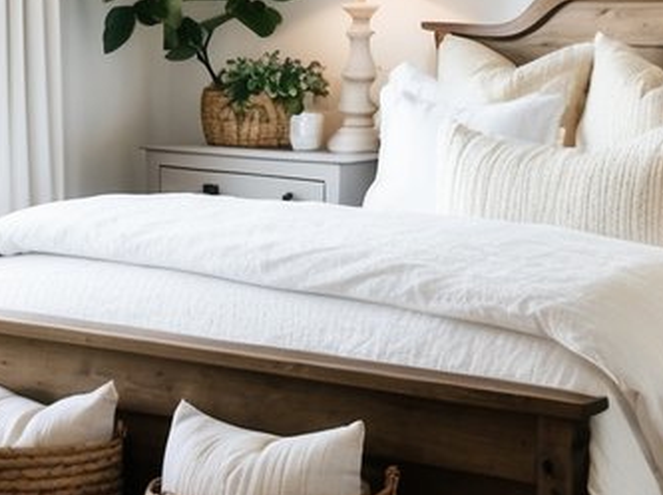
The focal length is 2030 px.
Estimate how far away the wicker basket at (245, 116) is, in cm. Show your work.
Edges: (199, 116), (288, 116)
Physical span ≈ 27.2 cm
Span in pixels = 288 - 199 = 89 px
Depth = focal length × physical span / span in pixels = 2030 × 27.2 / 89 = 620.4 cm
